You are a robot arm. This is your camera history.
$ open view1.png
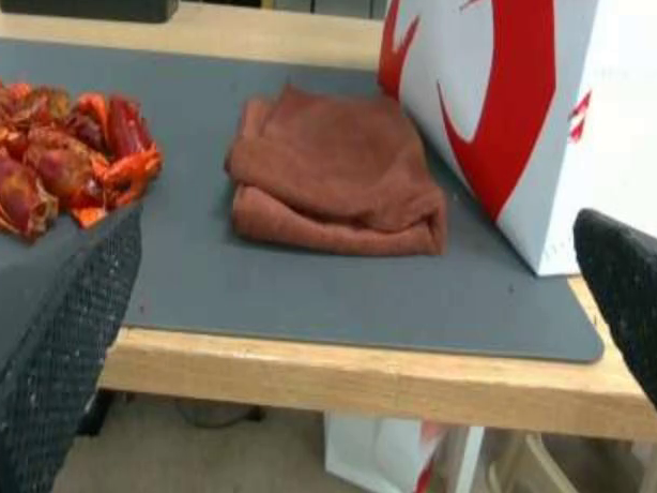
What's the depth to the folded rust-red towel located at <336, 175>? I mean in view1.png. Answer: Somewhere near 345 mm.
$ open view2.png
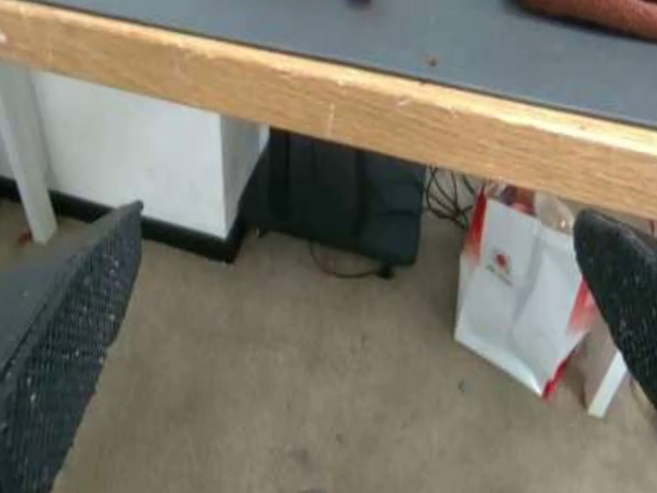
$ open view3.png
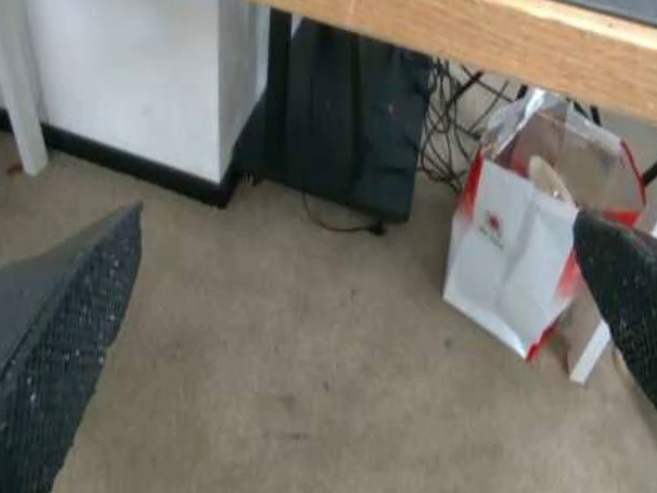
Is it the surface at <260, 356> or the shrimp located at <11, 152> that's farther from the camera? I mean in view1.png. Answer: The shrimp located at <11, 152> is deeper.
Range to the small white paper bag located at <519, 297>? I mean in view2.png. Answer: Looks like 1017 mm.
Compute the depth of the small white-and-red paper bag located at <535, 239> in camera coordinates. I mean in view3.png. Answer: Its depth is about 973 mm.
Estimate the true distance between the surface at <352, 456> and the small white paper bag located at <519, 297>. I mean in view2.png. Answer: I get 389 mm.
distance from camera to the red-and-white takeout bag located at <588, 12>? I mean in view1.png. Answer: Estimated at 265 mm.
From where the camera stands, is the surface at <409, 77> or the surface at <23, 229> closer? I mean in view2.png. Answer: The surface at <409, 77> is nearer the lens.
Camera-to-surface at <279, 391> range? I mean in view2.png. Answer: I'd estimate 1050 mm.
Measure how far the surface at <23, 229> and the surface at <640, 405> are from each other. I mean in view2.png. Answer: roughly 1409 mm
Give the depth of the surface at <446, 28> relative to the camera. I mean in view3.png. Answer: Estimated at 199 mm.
